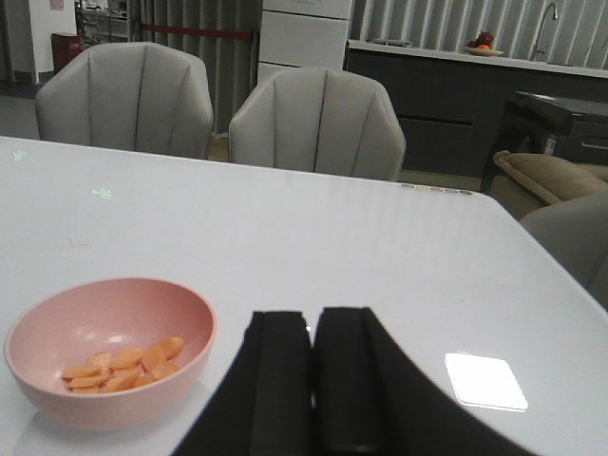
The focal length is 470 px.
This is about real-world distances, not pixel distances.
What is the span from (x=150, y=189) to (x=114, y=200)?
0.233ft

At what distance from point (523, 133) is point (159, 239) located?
178.6 centimetres

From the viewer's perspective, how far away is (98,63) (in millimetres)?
1341

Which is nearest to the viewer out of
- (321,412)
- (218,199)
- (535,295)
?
(321,412)

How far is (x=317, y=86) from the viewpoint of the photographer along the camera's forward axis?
4.417 ft

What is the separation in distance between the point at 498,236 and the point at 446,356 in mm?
349

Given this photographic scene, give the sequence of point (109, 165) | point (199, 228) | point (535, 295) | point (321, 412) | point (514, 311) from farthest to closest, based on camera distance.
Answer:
point (109, 165) > point (199, 228) > point (535, 295) > point (514, 311) > point (321, 412)

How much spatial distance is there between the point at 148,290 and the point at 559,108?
178.3 centimetres

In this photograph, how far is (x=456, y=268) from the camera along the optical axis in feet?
1.999

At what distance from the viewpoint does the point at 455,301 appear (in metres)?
0.530

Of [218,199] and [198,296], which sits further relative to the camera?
[218,199]

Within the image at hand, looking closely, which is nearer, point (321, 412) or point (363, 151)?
point (321, 412)

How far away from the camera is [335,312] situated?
0.388ft

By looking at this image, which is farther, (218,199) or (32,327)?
(218,199)

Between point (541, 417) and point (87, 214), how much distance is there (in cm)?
56.6

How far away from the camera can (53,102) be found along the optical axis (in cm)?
127.3

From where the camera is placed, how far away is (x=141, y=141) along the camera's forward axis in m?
1.399

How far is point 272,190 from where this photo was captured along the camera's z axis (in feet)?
2.625

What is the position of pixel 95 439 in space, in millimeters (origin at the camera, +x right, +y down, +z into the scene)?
(-136, 147, 312)

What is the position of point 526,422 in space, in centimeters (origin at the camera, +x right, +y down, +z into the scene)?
(17.7, 16.1, 37.1)

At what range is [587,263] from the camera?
0.735m

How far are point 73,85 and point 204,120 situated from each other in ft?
1.258

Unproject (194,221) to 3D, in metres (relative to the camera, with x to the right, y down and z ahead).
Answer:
(-0.148, 0.006, 0.647)
